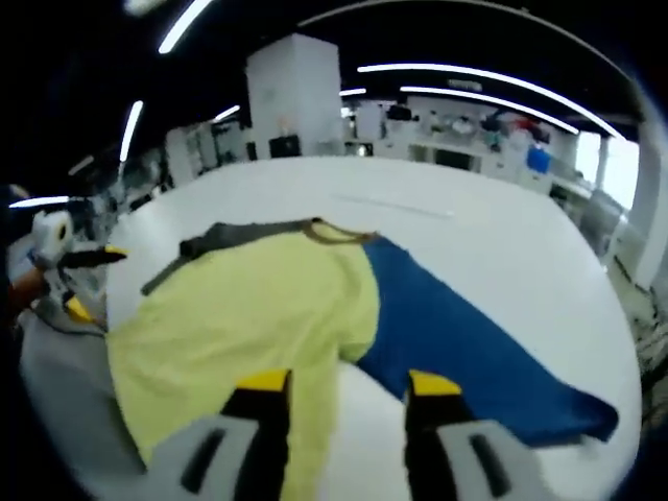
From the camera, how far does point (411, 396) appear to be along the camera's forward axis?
81 millimetres

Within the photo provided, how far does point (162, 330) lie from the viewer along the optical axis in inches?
8.01

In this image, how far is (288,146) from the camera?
234.1cm

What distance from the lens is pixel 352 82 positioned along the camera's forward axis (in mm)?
4187

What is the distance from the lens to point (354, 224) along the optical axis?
39.4cm

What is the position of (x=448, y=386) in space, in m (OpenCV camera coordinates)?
(0.048, 0.054, 0.083)

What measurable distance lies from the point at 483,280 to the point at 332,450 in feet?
0.859

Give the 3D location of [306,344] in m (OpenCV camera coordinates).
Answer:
(-0.034, 0.069, 0.192)

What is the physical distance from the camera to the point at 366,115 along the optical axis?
199.0cm

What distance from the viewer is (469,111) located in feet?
13.684

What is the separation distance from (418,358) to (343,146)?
336.6cm

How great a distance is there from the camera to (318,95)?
7.555ft

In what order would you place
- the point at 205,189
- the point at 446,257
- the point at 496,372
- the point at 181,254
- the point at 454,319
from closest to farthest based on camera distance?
1. the point at 496,372
2. the point at 454,319
3. the point at 446,257
4. the point at 181,254
5. the point at 205,189

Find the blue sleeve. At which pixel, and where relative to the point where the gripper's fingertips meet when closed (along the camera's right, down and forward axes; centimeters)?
(459, 344), offset (9.9, 1.5, 5.1)

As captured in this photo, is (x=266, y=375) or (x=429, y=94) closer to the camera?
(x=266, y=375)

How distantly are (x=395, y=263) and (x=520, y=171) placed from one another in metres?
2.278

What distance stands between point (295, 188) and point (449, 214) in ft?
1.463

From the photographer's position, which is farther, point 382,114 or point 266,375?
point 382,114

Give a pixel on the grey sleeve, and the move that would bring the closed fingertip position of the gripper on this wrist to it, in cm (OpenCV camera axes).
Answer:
(224, 238), offset (-23.5, -11.6, 24.2)
